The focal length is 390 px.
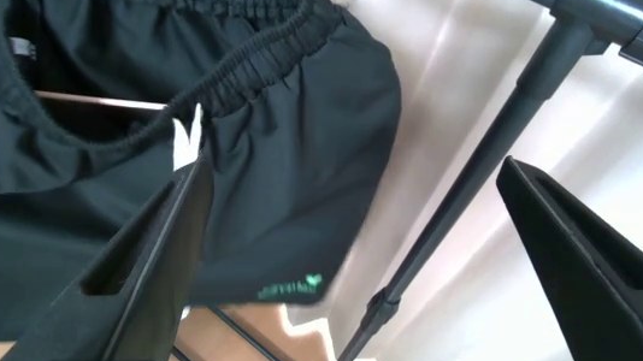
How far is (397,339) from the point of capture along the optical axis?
1.015 metres

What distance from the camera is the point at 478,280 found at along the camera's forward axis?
27.03 inches

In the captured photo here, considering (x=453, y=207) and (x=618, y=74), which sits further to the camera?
(x=618, y=74)

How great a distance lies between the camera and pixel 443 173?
20.70 inches

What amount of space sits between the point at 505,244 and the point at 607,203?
7.87 inches

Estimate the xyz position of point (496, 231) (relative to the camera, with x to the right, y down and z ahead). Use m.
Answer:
(0.284, 0.083, 0.621)

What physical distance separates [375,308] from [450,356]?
0.486 metres

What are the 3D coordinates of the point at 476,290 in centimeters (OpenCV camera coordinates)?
(28.2, 20.1, 69.4)

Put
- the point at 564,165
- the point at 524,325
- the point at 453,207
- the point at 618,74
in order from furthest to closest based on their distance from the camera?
the point at 524,325 > the point at 564,165 > the point at 618,74 > the point at 453,207

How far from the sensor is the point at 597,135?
399mm

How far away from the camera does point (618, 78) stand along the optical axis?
0.361 m

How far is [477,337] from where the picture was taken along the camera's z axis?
714 mm

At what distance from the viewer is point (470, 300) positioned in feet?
2.354

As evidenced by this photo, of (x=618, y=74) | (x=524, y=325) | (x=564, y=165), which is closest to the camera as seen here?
(x=618, y=74)

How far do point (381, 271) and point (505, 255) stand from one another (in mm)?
243

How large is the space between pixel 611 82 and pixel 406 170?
30.6 cm

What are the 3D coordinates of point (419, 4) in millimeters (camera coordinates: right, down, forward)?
(113, -203, 447)

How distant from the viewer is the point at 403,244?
2.163 feet

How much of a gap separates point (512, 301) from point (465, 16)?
1.480 ft

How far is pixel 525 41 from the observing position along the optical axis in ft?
1.234

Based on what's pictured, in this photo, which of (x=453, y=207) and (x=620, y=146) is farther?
(x=620, y=146)

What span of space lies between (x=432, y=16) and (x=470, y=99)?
4.21 inches

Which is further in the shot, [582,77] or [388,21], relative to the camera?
[388,21]
